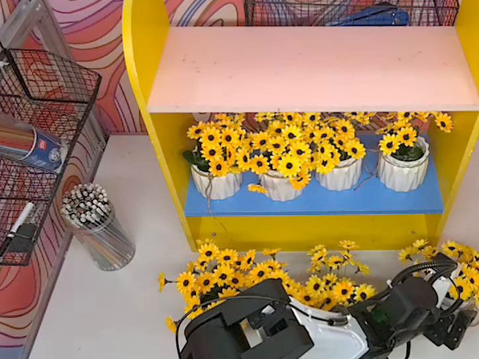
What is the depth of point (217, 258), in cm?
81.7
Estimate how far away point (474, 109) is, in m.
0.713
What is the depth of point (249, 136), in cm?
84.5
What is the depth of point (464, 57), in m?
0.776
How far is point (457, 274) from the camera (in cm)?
80.2
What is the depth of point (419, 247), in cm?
90.2
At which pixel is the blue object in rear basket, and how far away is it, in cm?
(384, 15), 90.4 cm
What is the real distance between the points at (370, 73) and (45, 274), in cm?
78.7
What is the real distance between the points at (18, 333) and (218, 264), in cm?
42.9
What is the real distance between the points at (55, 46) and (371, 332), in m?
0.866
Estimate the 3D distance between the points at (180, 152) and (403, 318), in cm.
46.4
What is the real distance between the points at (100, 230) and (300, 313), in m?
0.502
